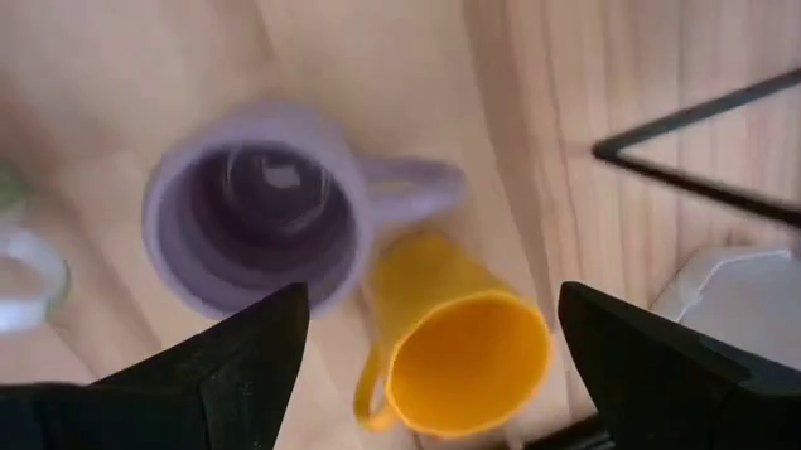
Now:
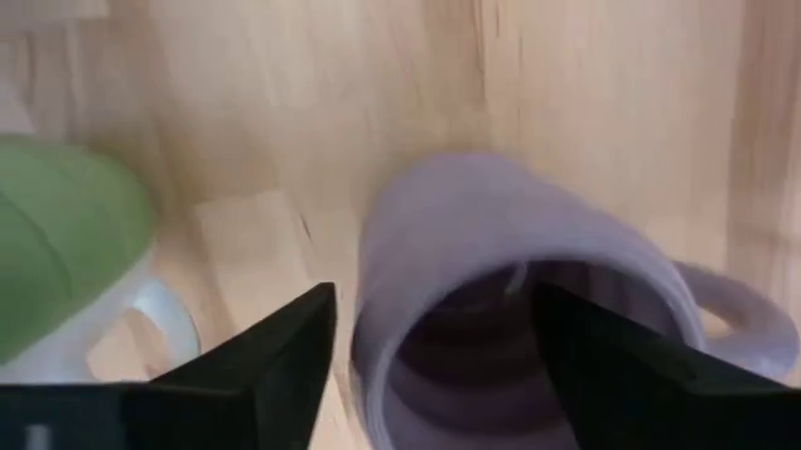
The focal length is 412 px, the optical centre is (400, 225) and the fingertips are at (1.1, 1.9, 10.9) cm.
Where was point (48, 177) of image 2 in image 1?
out of view
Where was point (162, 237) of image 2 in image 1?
[32, 204]
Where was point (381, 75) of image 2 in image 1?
[188, 53]
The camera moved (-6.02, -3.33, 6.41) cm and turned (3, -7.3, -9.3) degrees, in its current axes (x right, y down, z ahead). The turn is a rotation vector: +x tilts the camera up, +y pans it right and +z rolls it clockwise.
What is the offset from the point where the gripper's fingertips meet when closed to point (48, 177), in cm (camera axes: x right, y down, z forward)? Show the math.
Match in image 1: out of view, so can't triangulate
Estimated depth ~ 11.7 cm
Right of the camera = (x - centre x) * depth / focal length = (48 - 400) * 11.7 / 412 = -10.0 cm
Down from the camera = (y - centre y) * depth / focal length = (177 - 225) * 11.7 / 412 = -1.4 cm
Offset = (right, down, depth) - fingertips = (-10.0, -1.4, 11.7) - (1.1, 1.9, 10.9) = (-11.1, -3.3, 0.8) cm
Is that point where the fingertips would close? no
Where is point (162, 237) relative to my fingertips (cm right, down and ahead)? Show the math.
Match in image 1: (32, 204)
Lens distortion: small
Corrected for the turn = (32, 204) rotated by (-3, 7.3, 9.3) degrees = (124, 177)
Parallax in y = 177 - 237 = -60 px
Pixels from centre = 177 - 225 = -48 px
Depth = (focal length * move down - pixels from centre * move ahead) / parallax = (412 * (-3.33) - (-48) * 6.41) / (-60) = (-1371.96 - (-307.68)) / (-60) = -1064.28 / (-60) = 17.7 cm
Right of the camera ~ -10.4 cm
Down from the camera ~ 0.5 cm
Offset = (right, down, depth) - fingertips = (-10.4, 0.5, 17.7) - (1.1, 1.9, 10.9) = (-11.5, -1.4, 6.8) cm
Is that point where the fingertips would close? no
